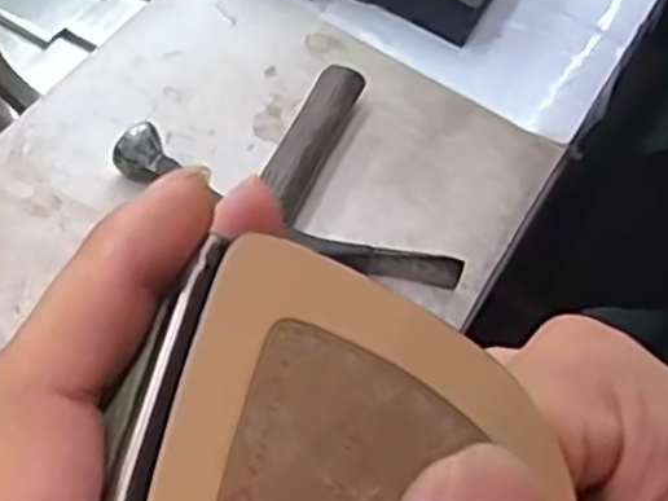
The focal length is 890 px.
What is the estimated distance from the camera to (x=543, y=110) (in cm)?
50.8

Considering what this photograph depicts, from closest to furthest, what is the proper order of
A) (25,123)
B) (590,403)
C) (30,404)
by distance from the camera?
(30,404), (590,403), (25,123)

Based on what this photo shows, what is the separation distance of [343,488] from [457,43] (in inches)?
16.06

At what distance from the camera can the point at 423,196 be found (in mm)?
469

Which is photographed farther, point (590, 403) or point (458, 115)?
point (458, 115)

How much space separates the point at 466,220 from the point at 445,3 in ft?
0.45

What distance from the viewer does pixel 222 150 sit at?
0.47 meters

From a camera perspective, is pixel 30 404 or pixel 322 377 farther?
pixel 322 377

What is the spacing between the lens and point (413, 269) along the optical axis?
429mm

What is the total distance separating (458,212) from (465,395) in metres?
0.29

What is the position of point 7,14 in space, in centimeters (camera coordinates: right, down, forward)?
(-22.9, -16.5, 58.7)

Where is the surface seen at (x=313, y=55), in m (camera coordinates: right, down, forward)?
(-0.011, -0.113, 0.514)

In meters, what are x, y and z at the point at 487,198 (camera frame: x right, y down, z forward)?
(0.075, -0.028, 0.471)

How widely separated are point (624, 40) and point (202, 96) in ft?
0.82

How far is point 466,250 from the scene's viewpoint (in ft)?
1.49

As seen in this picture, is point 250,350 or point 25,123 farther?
point 25,123

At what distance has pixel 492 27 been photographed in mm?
542

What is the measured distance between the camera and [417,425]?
0.17m

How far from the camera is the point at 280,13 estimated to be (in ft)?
1.75

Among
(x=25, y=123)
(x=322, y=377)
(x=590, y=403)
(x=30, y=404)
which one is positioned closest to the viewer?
(x=30, y=404)

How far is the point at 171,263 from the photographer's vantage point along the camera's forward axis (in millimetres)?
146
